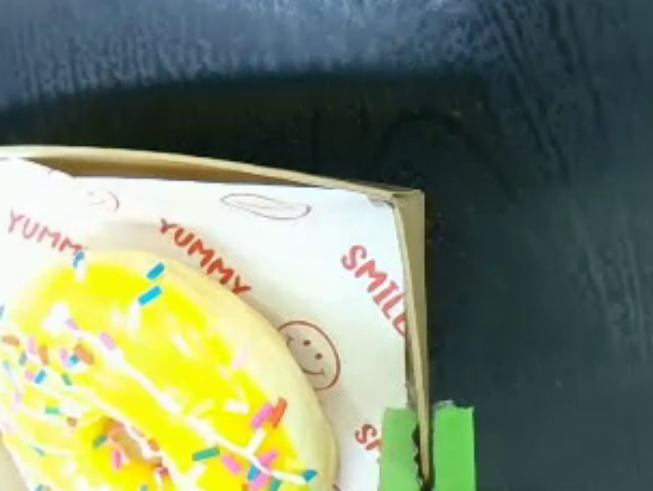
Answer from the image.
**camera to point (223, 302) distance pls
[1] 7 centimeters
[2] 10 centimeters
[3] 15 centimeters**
3

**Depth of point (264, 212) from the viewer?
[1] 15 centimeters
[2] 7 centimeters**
1

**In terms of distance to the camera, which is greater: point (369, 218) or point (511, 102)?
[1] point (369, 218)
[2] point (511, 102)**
2

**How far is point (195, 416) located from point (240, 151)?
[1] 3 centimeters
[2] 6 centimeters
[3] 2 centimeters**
2

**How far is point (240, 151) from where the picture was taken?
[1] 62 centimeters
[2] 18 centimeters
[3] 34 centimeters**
2

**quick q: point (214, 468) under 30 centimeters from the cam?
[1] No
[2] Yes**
2

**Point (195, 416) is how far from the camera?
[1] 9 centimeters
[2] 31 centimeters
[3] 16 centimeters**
3

